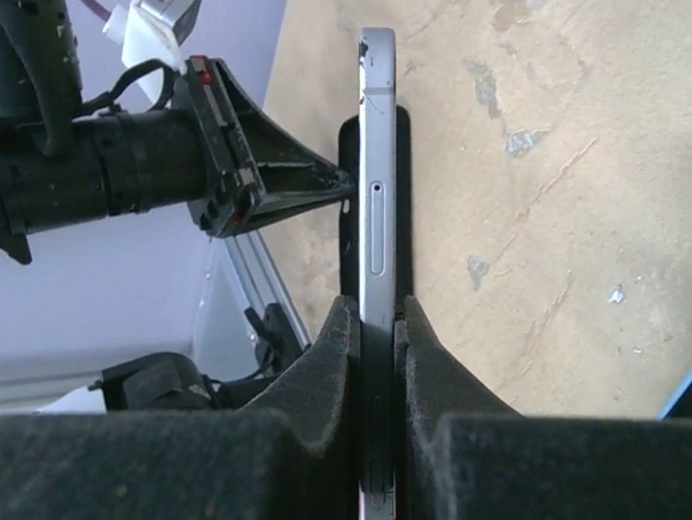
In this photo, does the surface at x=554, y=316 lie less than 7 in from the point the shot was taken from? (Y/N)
N
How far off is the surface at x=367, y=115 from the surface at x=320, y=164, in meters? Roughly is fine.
approximately 0.27 m
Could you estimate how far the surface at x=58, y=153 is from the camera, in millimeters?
approximately 301 mm
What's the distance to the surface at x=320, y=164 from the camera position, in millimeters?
approximately 387 mm
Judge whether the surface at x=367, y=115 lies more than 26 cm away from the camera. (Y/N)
N
